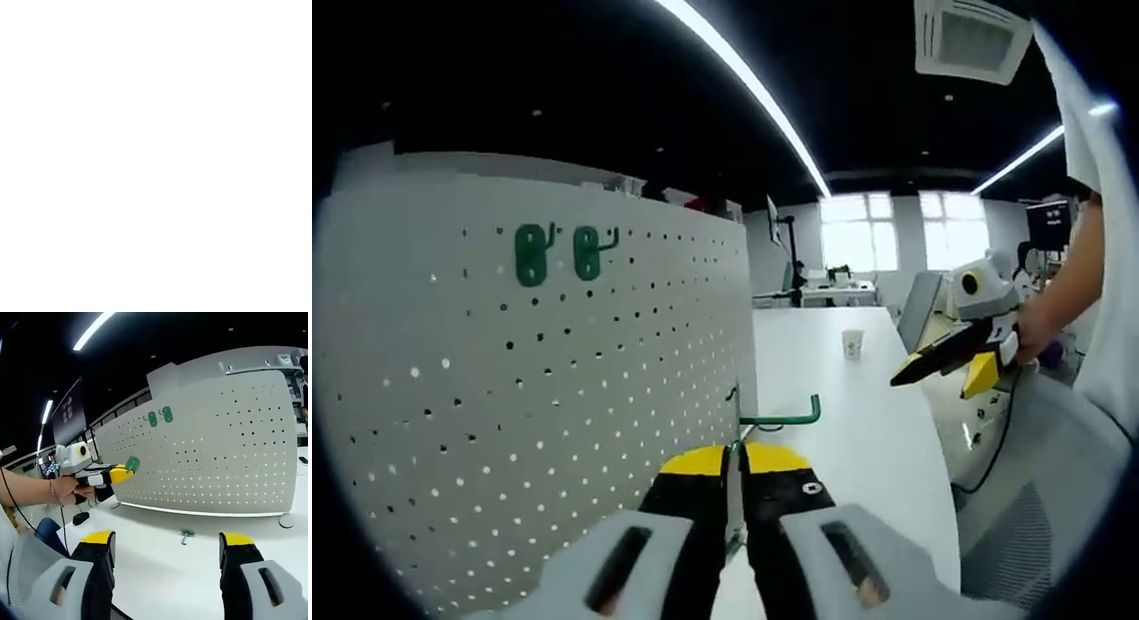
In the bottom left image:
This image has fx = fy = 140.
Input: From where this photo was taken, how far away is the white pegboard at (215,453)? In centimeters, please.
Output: 31.0
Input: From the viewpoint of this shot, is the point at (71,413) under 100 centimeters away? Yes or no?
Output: yes
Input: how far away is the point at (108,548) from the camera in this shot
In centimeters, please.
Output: 7.9
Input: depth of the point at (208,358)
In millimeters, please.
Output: 1981
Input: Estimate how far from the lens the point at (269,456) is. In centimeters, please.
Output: 22.7
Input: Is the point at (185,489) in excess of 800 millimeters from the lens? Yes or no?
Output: no
